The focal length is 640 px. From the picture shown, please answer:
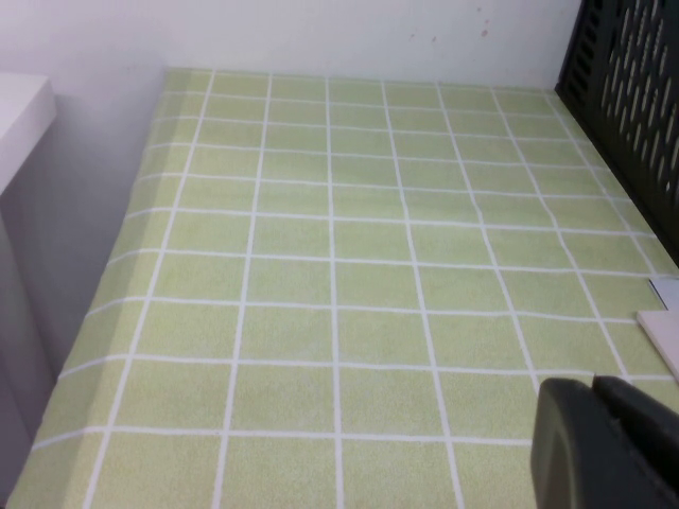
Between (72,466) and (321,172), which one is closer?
(72,466)

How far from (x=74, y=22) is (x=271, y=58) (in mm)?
156

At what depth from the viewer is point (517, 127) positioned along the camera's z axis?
0.52m

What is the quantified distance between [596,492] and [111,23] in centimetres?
53.5

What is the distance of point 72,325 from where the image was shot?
28.44 inches

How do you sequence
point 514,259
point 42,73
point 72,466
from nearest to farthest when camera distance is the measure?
point 72,466
point 514,259
point 42,73

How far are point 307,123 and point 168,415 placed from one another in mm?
282

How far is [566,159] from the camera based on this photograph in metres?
0.49

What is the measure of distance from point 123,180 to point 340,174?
0.26 meters

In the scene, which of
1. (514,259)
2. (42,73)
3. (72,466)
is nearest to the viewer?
(72,466)

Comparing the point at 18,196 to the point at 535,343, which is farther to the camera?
the point at 18,196

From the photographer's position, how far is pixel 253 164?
444 millimetres

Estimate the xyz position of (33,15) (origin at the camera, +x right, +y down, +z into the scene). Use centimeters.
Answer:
(-24.1, -19.3, 50.8)

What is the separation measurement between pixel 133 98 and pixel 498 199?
325mm

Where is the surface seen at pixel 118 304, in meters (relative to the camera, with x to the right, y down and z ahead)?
(-0.114, 0.022, 0.331)

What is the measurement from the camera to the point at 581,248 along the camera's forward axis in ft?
1.33

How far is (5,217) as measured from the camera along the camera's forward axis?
625 millimetres

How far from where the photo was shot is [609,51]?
1.632 ft

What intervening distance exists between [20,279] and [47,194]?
83 mm

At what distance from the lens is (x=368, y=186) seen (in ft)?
1.44

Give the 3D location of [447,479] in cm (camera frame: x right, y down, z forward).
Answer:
(4.4, 9.0, 26.8)

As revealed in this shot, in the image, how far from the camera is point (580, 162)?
49.0 centimetres

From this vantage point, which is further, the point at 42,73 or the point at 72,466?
the point at 42,73
